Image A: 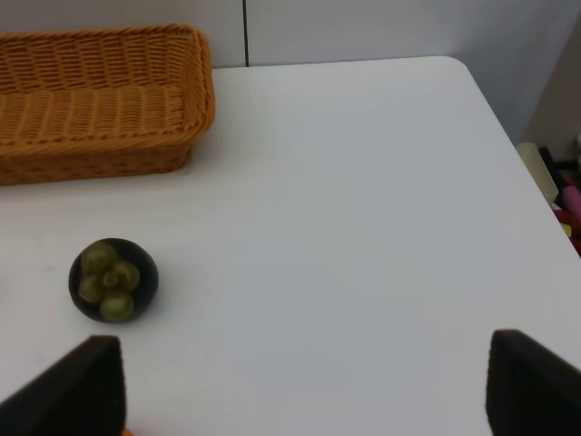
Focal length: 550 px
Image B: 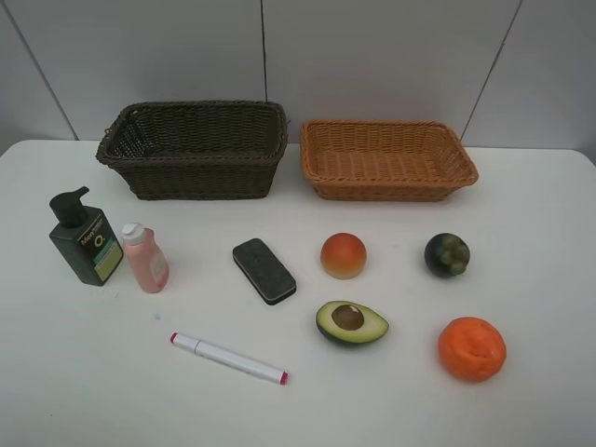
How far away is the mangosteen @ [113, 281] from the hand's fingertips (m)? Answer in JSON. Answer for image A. {"value_m": 0.304}
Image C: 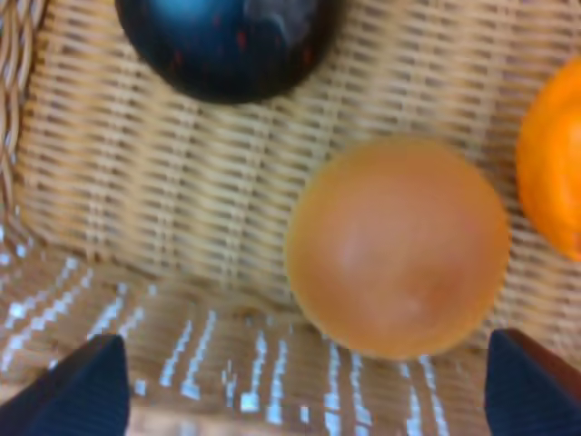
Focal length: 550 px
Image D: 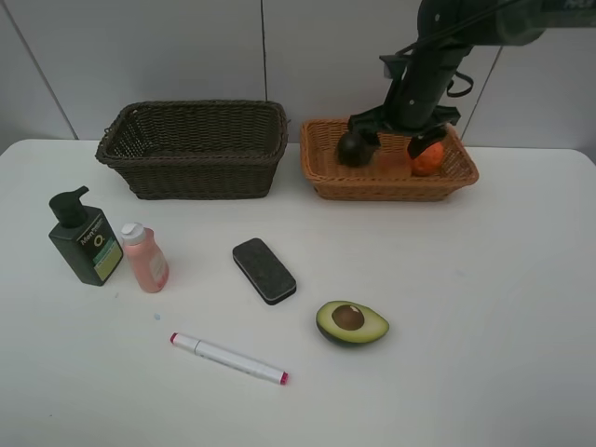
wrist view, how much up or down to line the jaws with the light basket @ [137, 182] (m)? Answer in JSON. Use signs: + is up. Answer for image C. {"up_m": 0.012}
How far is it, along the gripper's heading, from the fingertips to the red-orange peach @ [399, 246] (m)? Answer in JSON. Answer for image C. {"value_m": 0.035}
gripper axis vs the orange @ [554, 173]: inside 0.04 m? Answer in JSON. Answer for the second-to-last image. {"value": false}
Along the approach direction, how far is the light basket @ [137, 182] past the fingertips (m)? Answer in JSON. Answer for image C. {"value_m": 0.088}
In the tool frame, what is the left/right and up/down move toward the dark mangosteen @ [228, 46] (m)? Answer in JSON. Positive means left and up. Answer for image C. {"left_m": 0.020, "up_m": 0.062}
